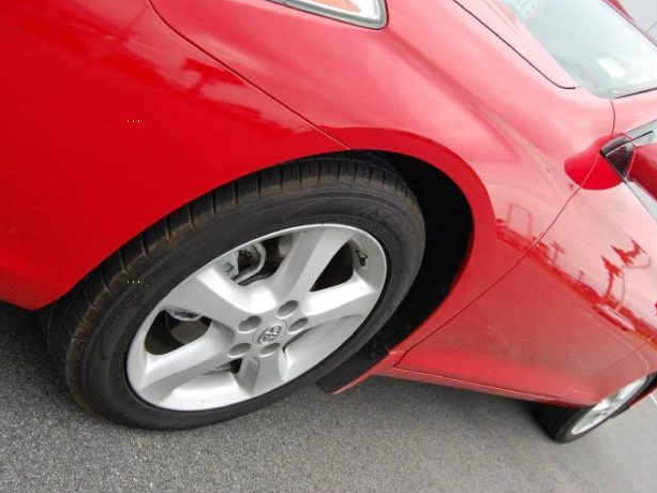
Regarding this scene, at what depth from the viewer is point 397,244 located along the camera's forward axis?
4.18ft

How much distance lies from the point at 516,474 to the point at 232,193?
77.3 inches

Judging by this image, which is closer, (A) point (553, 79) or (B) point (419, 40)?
(B) point (419, 40)

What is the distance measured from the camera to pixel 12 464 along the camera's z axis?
122 centimetres

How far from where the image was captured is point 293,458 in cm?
167

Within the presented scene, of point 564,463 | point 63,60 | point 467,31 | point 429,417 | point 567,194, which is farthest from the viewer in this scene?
point 564,463

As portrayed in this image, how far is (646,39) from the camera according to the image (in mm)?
2068

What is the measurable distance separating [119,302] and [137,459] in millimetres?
514

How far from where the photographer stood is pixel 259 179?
1.05 metres

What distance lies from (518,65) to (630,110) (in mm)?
508

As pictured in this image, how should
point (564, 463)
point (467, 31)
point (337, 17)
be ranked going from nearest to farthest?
point (337, 17)
point (467, 31)
point (564, 463)

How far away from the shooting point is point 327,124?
1009 mm

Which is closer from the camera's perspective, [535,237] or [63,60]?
[63,60]

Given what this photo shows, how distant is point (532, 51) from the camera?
139 cm

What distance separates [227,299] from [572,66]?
3.80ft

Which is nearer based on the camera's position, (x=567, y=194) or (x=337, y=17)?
(x=337, y=17)

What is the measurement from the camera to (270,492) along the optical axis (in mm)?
1537

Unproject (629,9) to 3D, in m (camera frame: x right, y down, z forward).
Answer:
(6.32, -4.99, 11.36)

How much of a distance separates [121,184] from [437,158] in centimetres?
62

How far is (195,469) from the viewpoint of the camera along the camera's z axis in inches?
57.2

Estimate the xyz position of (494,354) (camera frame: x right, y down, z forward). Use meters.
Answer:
(0.52, 0.33, 1.72)

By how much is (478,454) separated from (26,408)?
172 centimetres

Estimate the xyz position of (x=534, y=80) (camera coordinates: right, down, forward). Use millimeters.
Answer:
(499, -402, 1324)
